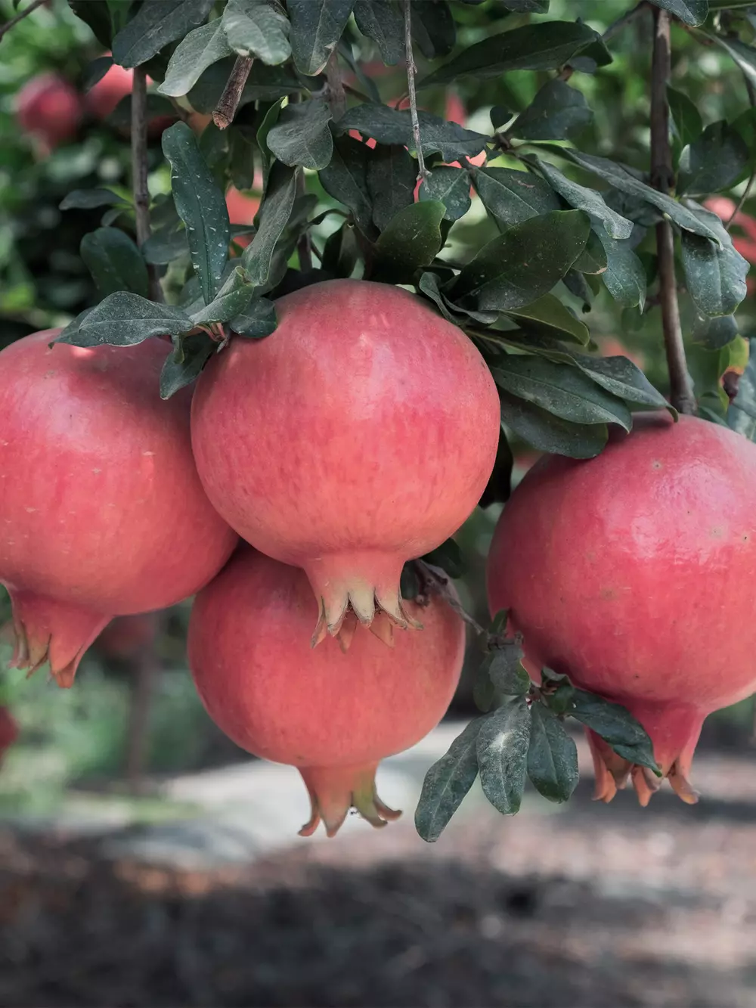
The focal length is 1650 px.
**Question:** Okay, and how long is the green leaf at (519, 51)? Roughly is fine.
**Answer:** It's about 2 inches long.

**Question:** Measure the width of the ripe red pomegranate at (349, 441) from the image. Roughly is fine.
**Answer:** Roughly 4 inches.

**Question:** Between the green leaf at (519, 51) and the ripe red pomegranate at (349, 441), which is further from where the shot was taken?
**Answer:** The green leaf, by depth.

